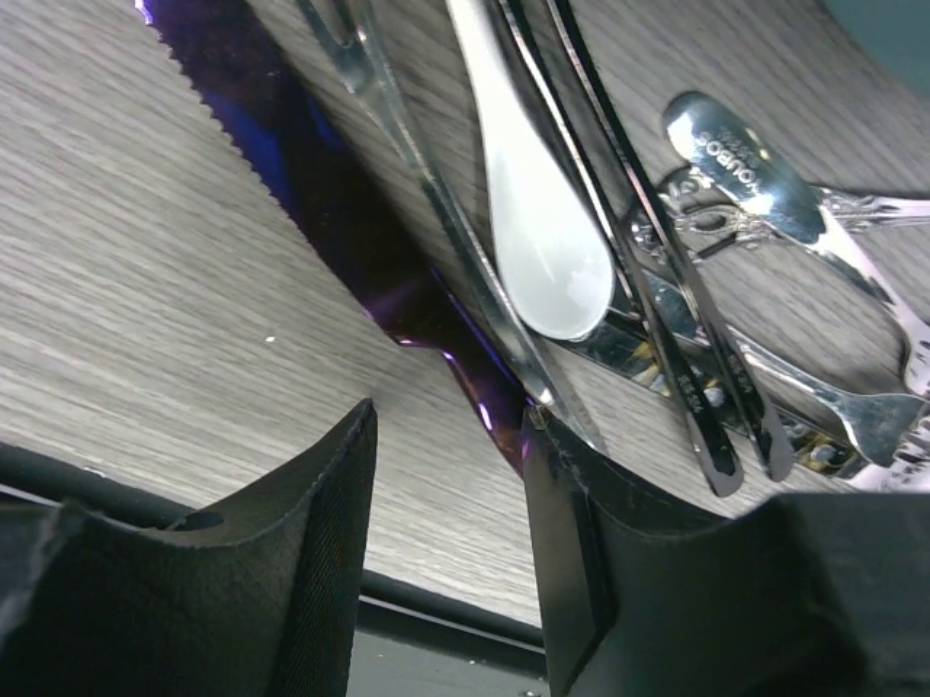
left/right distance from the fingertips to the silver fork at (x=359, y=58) 18 millimetres to the left
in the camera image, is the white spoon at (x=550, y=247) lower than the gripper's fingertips no
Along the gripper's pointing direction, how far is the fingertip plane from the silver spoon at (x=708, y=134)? 39 millimetres
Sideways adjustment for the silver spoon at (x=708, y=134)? 59 millimetres to the right
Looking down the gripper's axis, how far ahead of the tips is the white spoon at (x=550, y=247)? 15 millimetres
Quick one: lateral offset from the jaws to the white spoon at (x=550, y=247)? 22 millimetres to the right
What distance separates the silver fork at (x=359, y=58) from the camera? 114 millimetres
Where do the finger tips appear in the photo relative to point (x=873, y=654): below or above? above
